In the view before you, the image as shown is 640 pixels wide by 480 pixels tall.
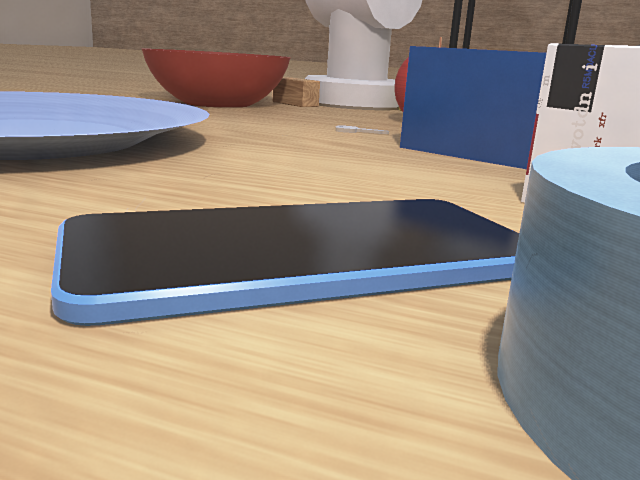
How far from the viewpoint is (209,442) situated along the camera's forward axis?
4.09 inches

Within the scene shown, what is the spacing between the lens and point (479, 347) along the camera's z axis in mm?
144

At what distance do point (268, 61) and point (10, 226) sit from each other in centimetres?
45.1

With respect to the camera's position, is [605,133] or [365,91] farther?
[365,91]

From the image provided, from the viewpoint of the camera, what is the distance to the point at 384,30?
2.393 feet

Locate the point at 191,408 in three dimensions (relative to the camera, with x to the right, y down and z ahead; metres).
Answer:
(-0.025, 0.033, 0.113)

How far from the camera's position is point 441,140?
42.2 cm

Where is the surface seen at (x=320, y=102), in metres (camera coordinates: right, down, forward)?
(0.001, -0.176, 0.735)

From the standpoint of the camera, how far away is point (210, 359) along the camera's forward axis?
0.431 ft

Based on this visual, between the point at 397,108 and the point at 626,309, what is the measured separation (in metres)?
0.685

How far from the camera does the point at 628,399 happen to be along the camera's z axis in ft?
0.290

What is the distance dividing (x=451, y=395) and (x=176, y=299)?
0.072m

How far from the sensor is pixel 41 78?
0.914 meters

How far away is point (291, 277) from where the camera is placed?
0.524 feet

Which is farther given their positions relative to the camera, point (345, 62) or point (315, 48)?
point (315, 48)

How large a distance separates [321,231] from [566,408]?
0.114 metres

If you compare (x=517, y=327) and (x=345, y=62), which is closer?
(x=517, y=327)
